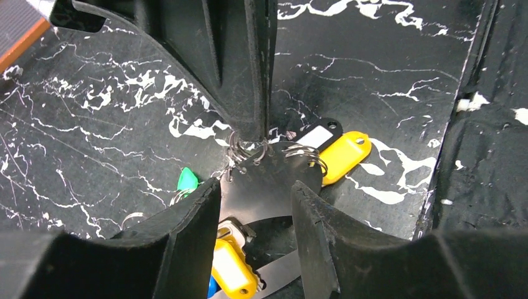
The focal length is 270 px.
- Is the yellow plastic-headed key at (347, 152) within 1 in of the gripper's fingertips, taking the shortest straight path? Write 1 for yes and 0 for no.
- 0
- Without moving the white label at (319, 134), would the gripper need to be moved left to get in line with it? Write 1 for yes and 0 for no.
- 0
